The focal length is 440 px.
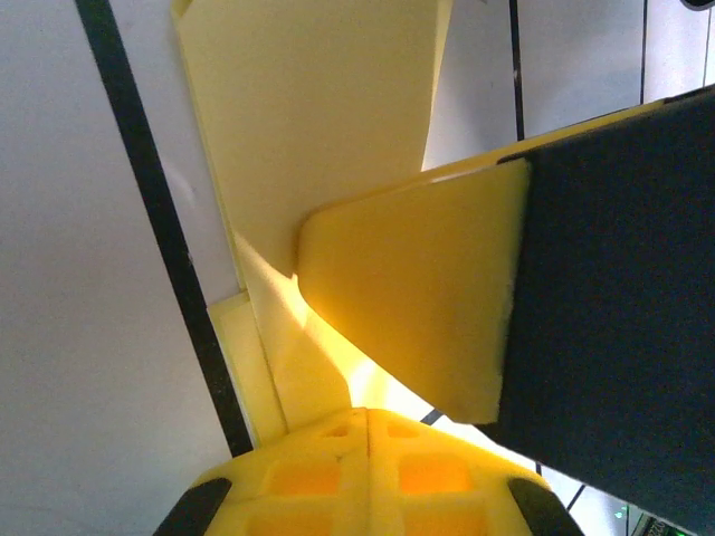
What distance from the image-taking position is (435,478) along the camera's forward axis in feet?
0.240

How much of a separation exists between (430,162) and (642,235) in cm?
5.8

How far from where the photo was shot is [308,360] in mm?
84

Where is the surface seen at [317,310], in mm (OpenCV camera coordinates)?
(-6, 7, 74)

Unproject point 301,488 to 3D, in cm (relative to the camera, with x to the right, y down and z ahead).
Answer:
(-0.9, 3.6, 7.3)

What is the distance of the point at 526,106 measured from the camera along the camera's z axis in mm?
124

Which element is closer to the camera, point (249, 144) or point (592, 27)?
point (249, 144)

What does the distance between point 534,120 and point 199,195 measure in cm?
10.2

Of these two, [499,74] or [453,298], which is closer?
[453,298]

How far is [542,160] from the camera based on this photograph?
1.90 inches

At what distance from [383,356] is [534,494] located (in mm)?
28

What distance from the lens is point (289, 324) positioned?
0.263 feet

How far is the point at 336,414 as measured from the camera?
87 millimetres

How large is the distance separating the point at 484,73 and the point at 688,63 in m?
0.182

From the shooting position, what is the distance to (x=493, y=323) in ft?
0.169

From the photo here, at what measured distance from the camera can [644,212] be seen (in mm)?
47

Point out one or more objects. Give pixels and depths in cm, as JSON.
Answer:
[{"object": "folded paper", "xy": [314, 124], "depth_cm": 7.8}]
